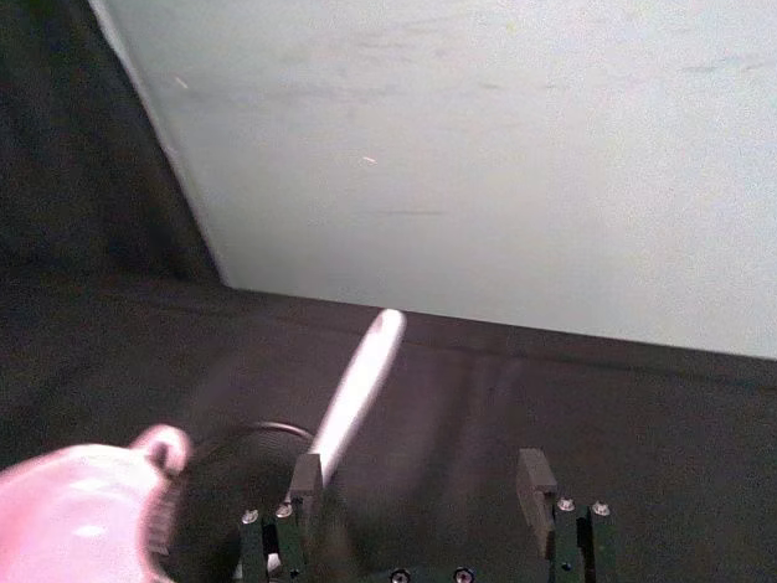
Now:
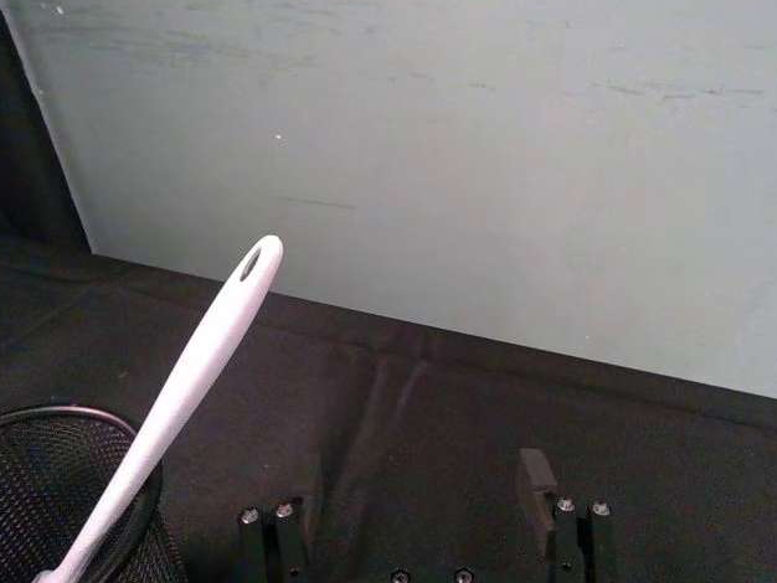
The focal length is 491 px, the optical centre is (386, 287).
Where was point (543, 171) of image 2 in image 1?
[622, 157]
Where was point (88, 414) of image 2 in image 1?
[283, 429]
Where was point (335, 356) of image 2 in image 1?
[442, 361]
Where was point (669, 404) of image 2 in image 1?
[749, 384]
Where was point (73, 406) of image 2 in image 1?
[273, 424]
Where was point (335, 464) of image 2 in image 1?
[451, 450]
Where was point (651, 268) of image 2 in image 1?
[750, 236]
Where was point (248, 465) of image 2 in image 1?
[384, 454]
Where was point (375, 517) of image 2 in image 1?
[486, 491]
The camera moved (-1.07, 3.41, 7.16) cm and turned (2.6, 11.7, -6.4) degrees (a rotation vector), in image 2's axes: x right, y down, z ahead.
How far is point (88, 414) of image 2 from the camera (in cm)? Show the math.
In image 1: (283, 429)
Lens distortion: small
Without the rotation = (283, 429) rotated by (-2.6, -11.7, 6.4) degrees = (151, 445)
Disparity in x = 151 - 88 = 63 px
Pixels from centre = 151 - 386 = -235 px
Depth = (focal length · move right - pixels from centre · move ahead) / disparity = (491 · (-1.07) - (-235) · 7.16) / 63 = (-525.37 - (-1682.6)) / 63 = 1157.23 / 63 = 18.4 cm
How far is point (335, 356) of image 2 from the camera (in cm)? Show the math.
In image 1: (442, 361)
Lens distortion: small
Without the rotation = (442, 361) rotated by (-2.6, -11.7, 6.4) degrees = (332, 384)
Disparity in y = 384 - 356 = 28 px
Pixels from centre = 384 - 287 = 97 px
Depth = (focal length · move down - pixels from centre · move ahead) / disparity = (491 · 3.41 - 97 · 7.16) / 28 = (1674.31 - 694.52) / 28 = 979.79 / 28 = 35.0 cm
